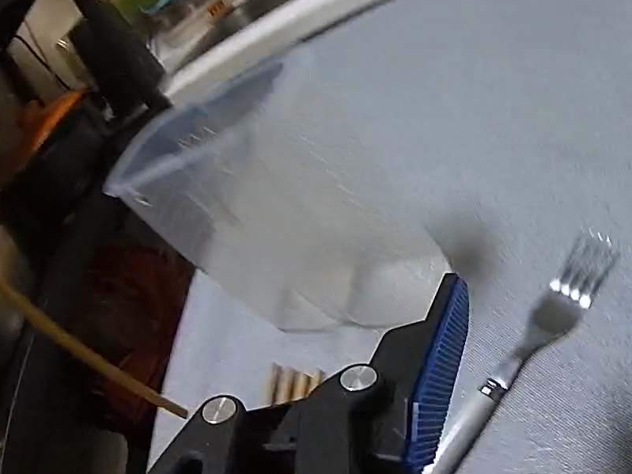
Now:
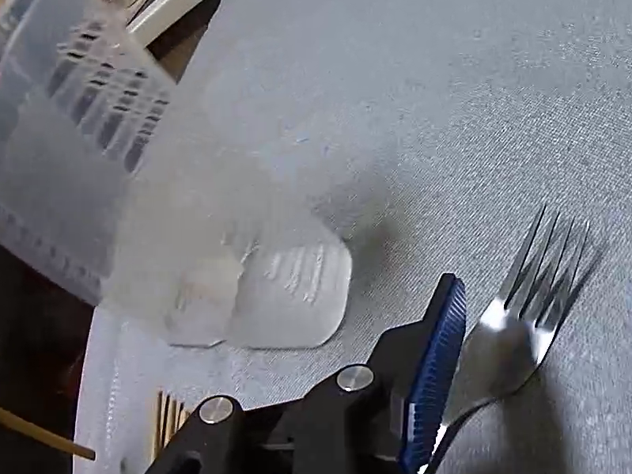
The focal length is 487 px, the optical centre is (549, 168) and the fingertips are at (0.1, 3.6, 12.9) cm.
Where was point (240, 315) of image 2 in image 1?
[353, 304]
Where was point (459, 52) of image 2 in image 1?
[513, 127]
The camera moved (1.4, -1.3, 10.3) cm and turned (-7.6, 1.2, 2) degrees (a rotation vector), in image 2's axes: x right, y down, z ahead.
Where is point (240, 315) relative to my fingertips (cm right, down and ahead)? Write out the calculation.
In image 1: (353, 304)
Lens distortion: too large to triangulate
Depth by eye: about 15.6 cm
Right of the camera: about -12.1 cm
Down from the camera: about 5.7 cm
From the fingertips = (right, down, depth) - fingertips = (-12.1, 5.7, 15.6) - (0.1, 3.6, 12.9) = (-12.2, 2.1, 2.7) cm
If I closed now, would that point be between the fingertips? no
